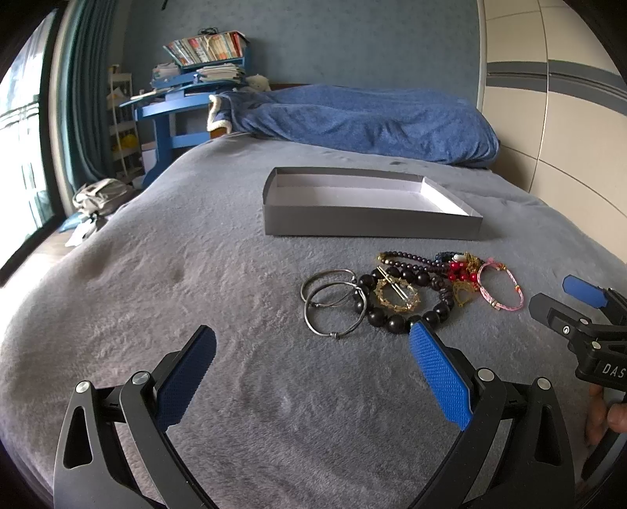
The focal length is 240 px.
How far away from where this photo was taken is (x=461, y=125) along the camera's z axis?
83.5 cm

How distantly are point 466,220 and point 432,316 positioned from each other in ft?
0.584

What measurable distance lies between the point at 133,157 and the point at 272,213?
6.905ft

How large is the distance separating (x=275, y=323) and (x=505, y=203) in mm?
677

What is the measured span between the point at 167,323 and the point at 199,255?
9.4 centimetres

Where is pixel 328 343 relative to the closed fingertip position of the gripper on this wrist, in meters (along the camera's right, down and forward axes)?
(0.010, 0.021, 0.022)

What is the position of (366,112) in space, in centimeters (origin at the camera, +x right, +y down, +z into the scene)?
(24.6, -67.7, 94.8)

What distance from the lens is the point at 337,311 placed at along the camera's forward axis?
178mm

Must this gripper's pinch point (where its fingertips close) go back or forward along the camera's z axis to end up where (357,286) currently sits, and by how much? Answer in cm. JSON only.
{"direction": "forward", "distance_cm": 6.3}

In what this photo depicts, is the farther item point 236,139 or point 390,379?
point 236,139

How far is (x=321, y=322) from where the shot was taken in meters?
0.168

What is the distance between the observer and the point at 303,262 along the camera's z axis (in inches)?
9.03

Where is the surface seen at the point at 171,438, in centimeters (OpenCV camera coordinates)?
(-7.4, 9.4, 8.3)

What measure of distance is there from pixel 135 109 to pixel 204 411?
5.997 feet

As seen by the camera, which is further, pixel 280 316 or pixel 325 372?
pixel 280 316

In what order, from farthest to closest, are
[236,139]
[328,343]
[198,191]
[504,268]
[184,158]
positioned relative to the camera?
[236,139] > [184,158] > [198,191] > [504,268] > [328,343]

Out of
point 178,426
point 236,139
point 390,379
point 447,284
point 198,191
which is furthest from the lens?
point 236,139

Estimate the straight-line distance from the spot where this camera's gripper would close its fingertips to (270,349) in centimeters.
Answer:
3.8

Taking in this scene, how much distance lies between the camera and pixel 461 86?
4.418 ft

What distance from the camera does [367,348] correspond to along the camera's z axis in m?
0.149

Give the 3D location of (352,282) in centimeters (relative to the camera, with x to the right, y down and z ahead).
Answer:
(3.4, 2.0, 20.6)

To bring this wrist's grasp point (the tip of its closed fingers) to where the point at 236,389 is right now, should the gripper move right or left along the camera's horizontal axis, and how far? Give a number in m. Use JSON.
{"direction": "left", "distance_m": 0.043}

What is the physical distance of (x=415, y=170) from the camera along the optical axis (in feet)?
2.152

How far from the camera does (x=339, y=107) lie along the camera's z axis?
1021mm

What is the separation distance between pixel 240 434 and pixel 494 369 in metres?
0.169

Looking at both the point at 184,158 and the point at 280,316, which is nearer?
the point at 280,316

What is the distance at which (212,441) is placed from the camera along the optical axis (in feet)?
0.289
